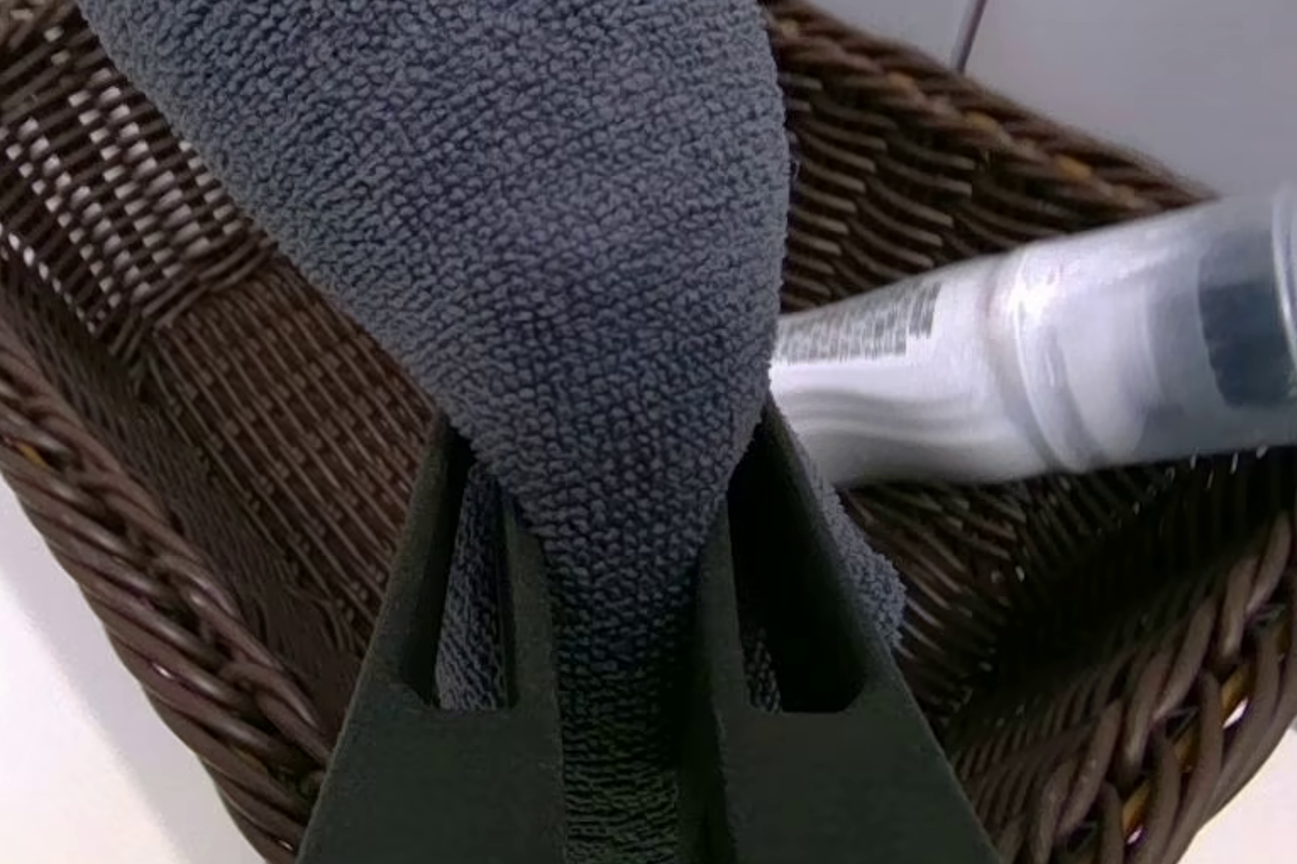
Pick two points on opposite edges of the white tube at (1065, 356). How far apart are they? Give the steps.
Physical span ≈ 3.9 cm
Edges: (1051, 239), (1079, 473)
Span in the image = √((1079 - 1051)² + (473 - 239)²) = 236 px
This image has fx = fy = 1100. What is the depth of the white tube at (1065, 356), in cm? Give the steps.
Distance = focal length · physical span / span in the image = 1100 · 3.9 / 236 = 18.2 cm
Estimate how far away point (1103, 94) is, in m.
0.214
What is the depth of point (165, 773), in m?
0.253
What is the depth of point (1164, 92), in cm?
20.5
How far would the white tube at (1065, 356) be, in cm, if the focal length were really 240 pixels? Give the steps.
Distance = focal length · physical span / span in the image = 240 · 3.9 / 236 = 4.0 cm
